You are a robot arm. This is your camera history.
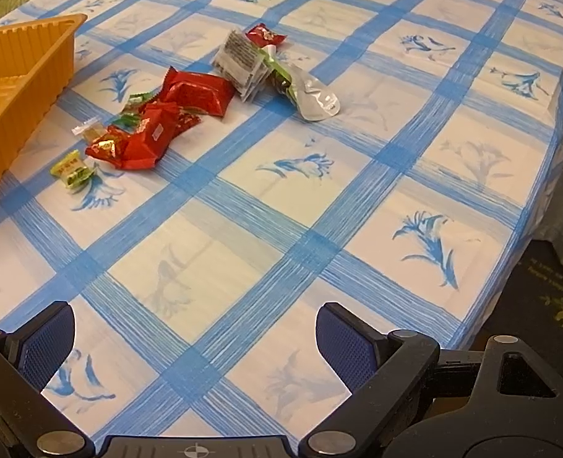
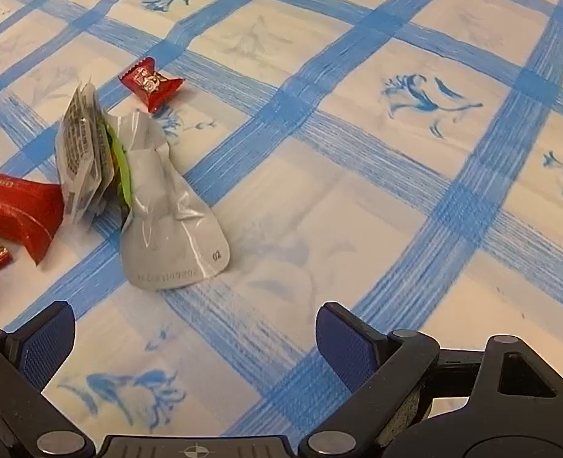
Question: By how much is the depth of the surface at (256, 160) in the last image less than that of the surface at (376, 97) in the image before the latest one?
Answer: 15.9 cm

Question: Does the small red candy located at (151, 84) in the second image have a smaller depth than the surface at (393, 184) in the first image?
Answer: yes

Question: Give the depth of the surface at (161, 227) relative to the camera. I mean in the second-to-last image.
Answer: 32.7 cm

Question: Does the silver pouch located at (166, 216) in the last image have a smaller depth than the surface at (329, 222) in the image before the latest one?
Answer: yes

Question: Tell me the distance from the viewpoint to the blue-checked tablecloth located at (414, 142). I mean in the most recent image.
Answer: 23.6 cm

